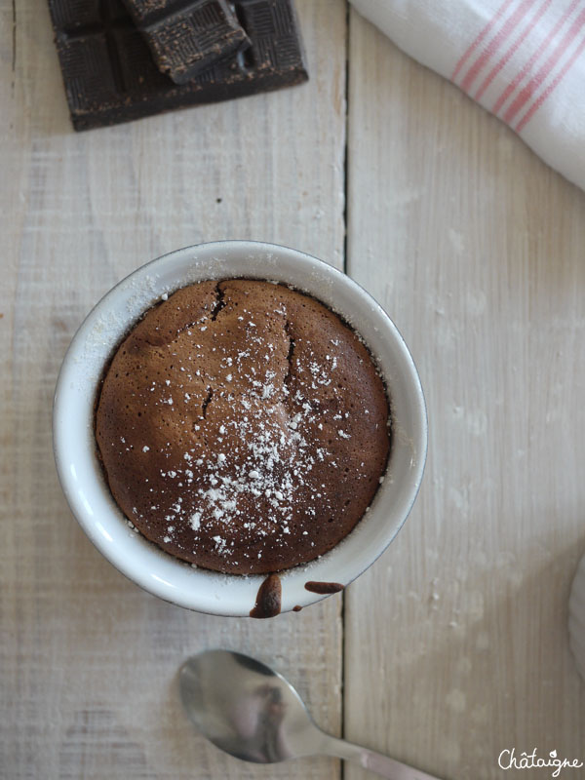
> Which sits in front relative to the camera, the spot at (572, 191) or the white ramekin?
The white ramekin.
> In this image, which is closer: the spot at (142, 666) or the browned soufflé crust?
The browned soufflé crust.
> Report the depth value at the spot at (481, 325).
About 32.1 centimetres.
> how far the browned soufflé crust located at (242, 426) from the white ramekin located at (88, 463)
About 4.3 centimetres.
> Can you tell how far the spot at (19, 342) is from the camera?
About 31.5 centimetres.
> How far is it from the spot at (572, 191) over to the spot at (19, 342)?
About 17.0 centimetres.
